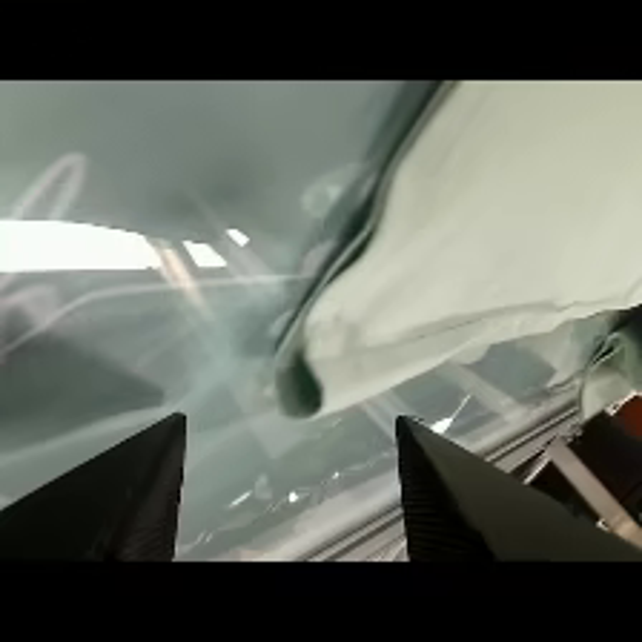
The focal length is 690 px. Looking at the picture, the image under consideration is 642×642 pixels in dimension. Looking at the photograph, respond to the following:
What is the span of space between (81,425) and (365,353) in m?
0.107

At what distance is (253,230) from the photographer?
0.163 meters

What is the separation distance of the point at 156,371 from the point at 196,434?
0.125 ft

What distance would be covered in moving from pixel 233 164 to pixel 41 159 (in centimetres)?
4.2

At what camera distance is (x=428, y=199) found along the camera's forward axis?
0.647 ft

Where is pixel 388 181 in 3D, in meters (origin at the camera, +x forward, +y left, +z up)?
(0.183, -0.024, 0.040)

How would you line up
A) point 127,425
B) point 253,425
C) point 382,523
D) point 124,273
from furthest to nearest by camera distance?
1. point 382,523
2. point 253,425
3. point 127,425
4. point 124,273

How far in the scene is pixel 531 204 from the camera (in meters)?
0.246

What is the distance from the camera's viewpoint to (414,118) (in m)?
0.174

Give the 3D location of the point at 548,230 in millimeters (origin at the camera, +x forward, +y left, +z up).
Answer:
(274, -99, 40)

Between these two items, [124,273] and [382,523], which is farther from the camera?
[382,523]

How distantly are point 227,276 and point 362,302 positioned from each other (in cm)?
6.2

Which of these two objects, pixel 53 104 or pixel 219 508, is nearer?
pixel 53 104

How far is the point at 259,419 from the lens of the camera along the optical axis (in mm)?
226

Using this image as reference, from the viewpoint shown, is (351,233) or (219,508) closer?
(351,233)

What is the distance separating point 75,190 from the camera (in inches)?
4.90

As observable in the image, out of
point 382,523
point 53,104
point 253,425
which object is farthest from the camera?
point 382,523

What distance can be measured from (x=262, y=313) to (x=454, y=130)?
0.231 ft

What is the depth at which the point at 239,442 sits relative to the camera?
0.227 meters

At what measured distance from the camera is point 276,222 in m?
0.166

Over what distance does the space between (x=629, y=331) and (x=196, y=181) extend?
18.19 inches

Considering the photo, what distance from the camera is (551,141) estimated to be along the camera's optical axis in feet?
0.730

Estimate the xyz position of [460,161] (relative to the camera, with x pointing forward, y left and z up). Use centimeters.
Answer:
(19.4, -4.5, 4.8)
